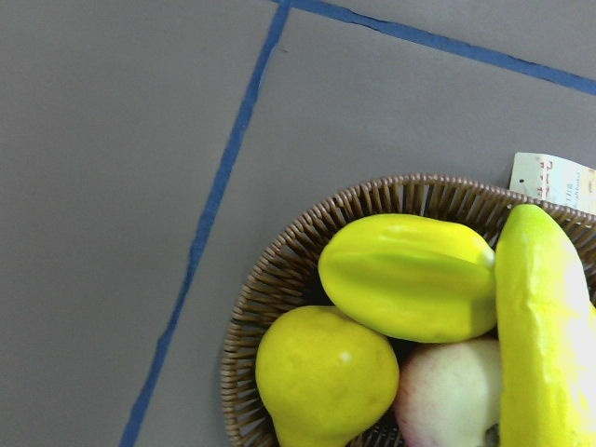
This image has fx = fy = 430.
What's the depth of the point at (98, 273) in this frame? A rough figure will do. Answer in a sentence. The distance from the camera to the point at (98, 273) is 30 cm.
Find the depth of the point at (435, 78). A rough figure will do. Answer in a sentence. The estimated depth of the point at (435, 78) from the camera is 30 cm.
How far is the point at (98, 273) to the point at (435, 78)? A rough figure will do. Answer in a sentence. The point at (98, 273) and the point at (435, 78) are 27 cm apart.
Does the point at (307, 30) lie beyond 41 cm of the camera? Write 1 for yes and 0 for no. 0
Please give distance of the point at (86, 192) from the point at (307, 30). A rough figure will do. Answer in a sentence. The vector from the point at (86, 192) to the point at (307, 30) has a length of 20 cm.
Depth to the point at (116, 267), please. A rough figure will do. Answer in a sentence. The point at (116, 267) appears at a camera distance of 30 cm.
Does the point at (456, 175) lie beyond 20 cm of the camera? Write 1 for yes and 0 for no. 1
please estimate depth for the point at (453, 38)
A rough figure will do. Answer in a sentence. The distance between the lens and the point at (453, 38) is 30 cm.
